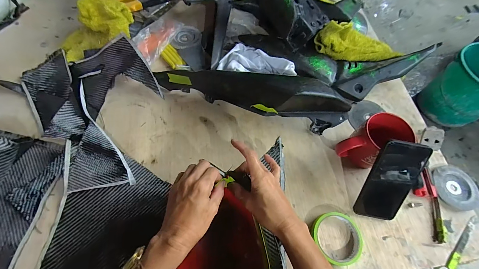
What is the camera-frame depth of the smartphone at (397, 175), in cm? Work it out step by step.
Opposite edges: (411, 142), (370, 217)
Physical span across the line of sight ≈ 15.7 cm
Span in the image = √((411 - 370)² + (217 - 142)²) = 85 px
Focal length ≈ 220 px
Distance = focal length · physical span / span in the image = 220 · 15.7 / 85 = 40.6 cm
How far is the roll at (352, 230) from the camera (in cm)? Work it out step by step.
Opposite edges: (337, 212), (337, 265)
Physical span across the line of sight ≈ 10.1 cm
Span in the image = 265 - 212 = 53 px
Distance = focal length · physical span / span in the image = 220 · 10.1 / 53 = 41.9 cm
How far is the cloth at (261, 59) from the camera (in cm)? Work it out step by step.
Opposite edges: (219, 61), (294, 66)
Physical span across the line of sight ≈ 19.2 cm
Span in the image = √((294 - 219)² + (66 - 61)²) = 75 px
Distance = focal length · physical span / span in the image = 220 · 19.2 / 75 = 56.3 cm
